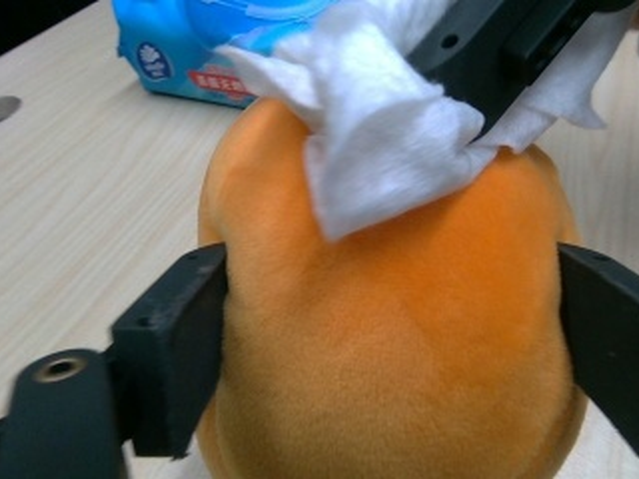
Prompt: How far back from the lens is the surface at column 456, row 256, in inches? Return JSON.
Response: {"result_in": 3.0}

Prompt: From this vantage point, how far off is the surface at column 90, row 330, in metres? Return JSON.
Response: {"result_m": 0.212}

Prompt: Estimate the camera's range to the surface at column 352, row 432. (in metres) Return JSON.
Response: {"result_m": 0.074}

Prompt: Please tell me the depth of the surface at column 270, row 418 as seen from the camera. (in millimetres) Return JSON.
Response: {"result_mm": 78}

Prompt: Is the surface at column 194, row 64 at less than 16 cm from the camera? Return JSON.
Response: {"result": false}

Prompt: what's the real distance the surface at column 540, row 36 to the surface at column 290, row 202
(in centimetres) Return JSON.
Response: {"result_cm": 5.3}

